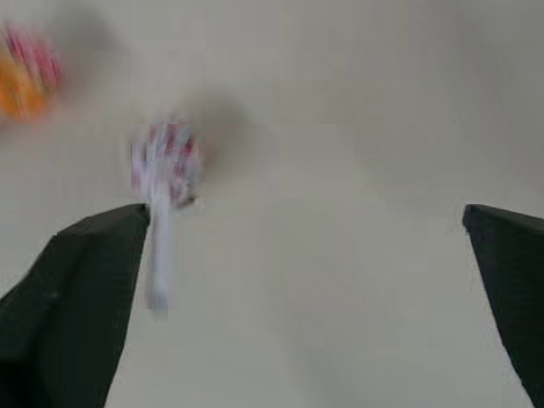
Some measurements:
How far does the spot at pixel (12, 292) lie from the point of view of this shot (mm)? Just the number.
64

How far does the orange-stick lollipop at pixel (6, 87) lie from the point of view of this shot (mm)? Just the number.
149

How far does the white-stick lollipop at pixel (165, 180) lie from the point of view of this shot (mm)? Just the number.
160

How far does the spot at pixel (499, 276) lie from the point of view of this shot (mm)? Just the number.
89

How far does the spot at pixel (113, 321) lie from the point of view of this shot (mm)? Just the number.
81

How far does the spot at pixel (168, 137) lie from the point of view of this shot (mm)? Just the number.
160

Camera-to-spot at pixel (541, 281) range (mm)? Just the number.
75

